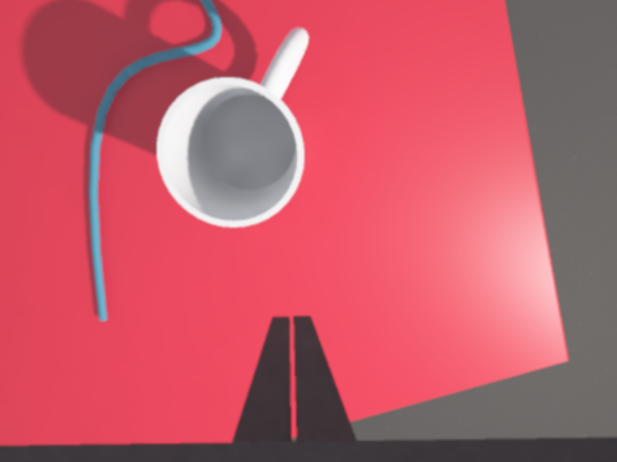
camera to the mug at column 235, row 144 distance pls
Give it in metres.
0.260m

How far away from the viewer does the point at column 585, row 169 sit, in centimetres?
118.0cm

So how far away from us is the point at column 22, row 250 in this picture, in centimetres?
28.0cm

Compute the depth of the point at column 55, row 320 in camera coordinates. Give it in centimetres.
29.9cm

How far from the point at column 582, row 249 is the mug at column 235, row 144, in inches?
53.8in

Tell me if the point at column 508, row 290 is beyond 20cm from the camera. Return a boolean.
true

